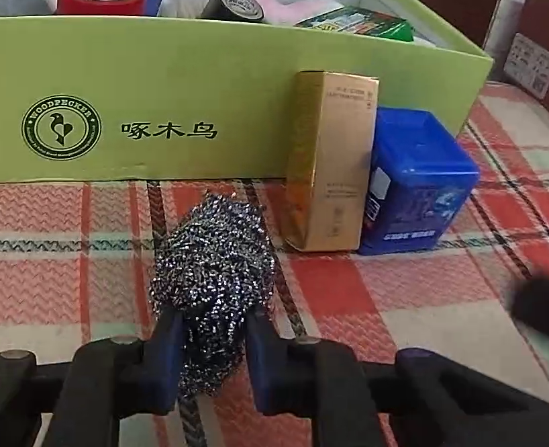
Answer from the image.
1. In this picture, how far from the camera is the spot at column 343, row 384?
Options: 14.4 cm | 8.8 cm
8.8 cm
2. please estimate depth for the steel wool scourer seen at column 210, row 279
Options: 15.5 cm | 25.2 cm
15.5 cm
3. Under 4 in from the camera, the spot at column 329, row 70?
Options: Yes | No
No
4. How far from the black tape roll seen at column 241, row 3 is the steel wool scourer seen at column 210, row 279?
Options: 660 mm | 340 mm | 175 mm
175 mm
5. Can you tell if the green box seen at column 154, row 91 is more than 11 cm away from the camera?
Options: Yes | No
Yes
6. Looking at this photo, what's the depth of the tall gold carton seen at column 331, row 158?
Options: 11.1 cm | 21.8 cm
21.8 cm
